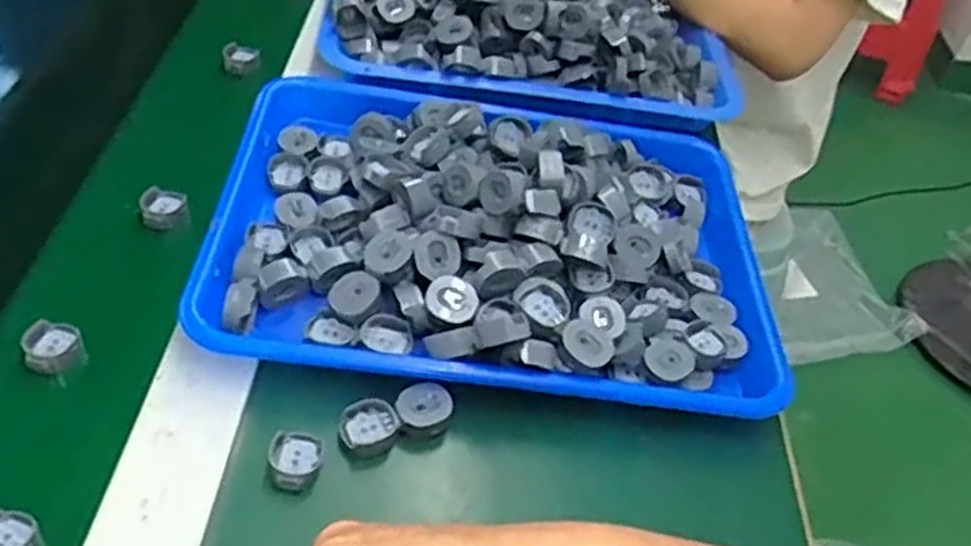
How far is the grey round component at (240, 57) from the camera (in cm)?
66.6
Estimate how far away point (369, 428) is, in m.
0.431
